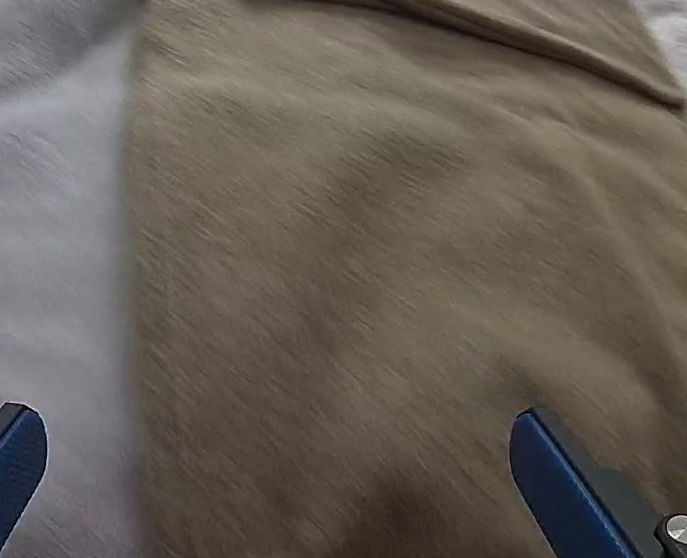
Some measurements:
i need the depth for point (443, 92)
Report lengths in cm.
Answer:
It's 25.8 centimetres away.
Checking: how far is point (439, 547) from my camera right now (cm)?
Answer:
The camera is 13.3 centimetres from point (439, 547).
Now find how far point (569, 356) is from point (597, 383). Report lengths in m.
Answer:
Close to 0.014 metres.
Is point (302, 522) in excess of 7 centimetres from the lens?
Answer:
Yes
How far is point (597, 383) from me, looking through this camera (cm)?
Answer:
17.8 centimetres from the camera.
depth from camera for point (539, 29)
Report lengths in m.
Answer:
0.340 metres or so.
